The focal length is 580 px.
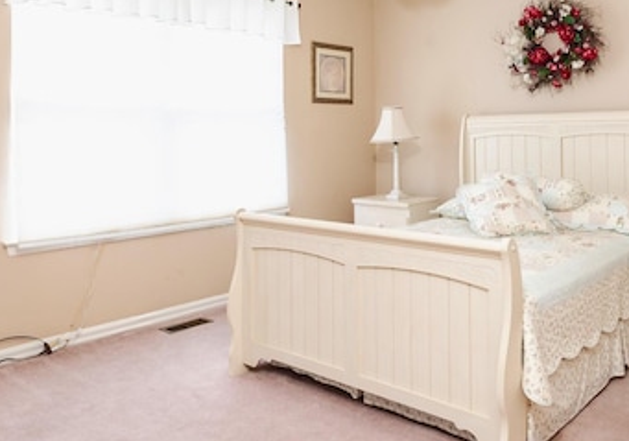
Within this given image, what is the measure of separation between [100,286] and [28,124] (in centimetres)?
99

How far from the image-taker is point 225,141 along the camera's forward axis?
156 inches

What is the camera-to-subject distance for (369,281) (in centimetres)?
238

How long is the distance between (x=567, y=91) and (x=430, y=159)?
1263mm

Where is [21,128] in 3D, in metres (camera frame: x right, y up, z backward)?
(-1.49, 0.49, -3.12)

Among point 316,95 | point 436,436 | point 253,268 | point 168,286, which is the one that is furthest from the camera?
point 316,95

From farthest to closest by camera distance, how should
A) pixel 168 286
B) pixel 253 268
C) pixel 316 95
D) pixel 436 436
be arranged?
pixel 316 95
pixel 168 286
pixel 253 268
pixel 436 436

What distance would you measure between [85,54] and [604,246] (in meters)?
2.92

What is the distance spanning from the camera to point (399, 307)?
229 cm

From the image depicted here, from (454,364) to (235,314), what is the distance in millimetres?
1204

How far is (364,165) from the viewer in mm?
4987

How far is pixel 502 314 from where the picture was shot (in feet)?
6.28

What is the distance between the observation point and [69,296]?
11.2ft

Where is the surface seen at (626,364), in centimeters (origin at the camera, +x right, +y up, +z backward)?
(149, -68, -273)

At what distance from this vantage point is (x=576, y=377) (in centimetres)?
234

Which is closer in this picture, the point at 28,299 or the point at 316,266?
the point at 316,266

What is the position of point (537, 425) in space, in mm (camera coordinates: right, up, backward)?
(803, -723, -2107)

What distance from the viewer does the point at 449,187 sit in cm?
462

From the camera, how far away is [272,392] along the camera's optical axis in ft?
9.02

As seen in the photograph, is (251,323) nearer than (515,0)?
Yes

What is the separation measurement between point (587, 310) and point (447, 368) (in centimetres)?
69

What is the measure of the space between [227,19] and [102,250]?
1643 mm

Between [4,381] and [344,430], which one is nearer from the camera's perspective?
[344,430]
